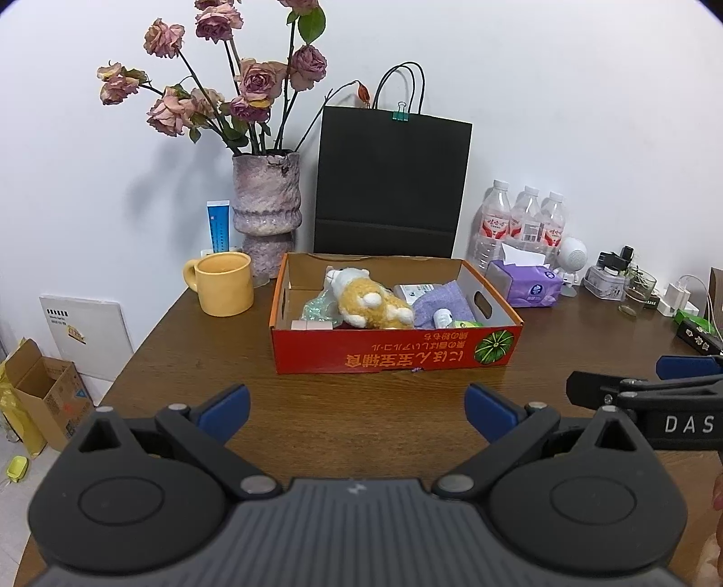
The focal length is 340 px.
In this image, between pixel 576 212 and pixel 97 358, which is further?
pixel 97 358

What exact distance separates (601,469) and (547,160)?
0.778 m

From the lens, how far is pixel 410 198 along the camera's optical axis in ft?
1.853

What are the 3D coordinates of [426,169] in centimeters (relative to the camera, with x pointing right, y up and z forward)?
(11.9, 23.1, 53.9)

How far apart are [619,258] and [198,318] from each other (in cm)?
98.4

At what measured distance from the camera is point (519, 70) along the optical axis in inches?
20.83

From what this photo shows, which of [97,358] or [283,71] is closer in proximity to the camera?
[283,71]

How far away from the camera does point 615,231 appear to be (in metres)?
0.701

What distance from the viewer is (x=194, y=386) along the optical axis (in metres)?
0.381

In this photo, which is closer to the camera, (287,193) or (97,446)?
(97,446)

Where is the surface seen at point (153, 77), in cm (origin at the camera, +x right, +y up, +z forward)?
(-45.9, 50.9, 52.6)

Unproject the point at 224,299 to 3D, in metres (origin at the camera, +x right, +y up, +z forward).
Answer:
(-0.211, 0.007, 0.507)

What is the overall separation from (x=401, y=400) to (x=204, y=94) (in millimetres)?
563

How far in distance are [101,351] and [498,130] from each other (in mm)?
1304

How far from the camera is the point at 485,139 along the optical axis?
2.020ft

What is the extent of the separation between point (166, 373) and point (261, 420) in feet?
0.518

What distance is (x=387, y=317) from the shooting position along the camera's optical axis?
43.1 centimetres

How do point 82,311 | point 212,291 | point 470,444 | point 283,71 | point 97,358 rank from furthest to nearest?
point 97,358 > point 82,311 > point 212,291 > point 283,71 > point 470,444

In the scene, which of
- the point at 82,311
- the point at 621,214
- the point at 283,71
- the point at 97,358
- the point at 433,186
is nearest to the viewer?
the point at 283,71

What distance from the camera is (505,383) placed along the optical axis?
0.426 metres

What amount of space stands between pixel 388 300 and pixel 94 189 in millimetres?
811

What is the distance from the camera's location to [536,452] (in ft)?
0.243

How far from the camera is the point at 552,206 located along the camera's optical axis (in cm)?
64.8
